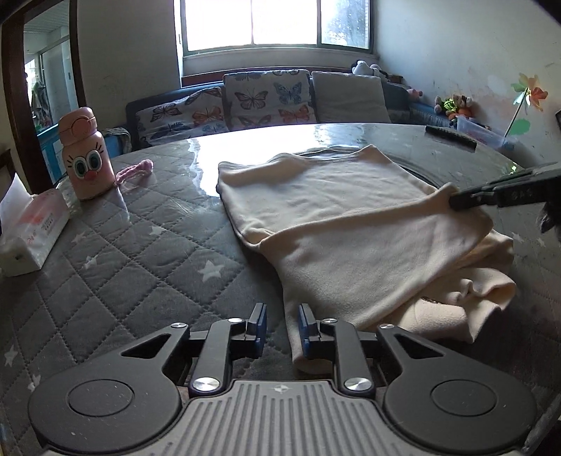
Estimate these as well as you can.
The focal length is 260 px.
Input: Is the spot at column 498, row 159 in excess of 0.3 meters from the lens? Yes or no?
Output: Yes.
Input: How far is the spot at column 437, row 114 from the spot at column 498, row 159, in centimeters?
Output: 151.9 centimeters.
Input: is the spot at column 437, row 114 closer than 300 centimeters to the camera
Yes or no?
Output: Yes.
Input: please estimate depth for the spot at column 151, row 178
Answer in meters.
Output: 0.377 meters.
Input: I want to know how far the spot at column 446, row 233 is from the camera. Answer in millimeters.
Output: 221 millimeters.
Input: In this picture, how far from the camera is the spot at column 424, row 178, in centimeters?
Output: 37.0 centimeters.
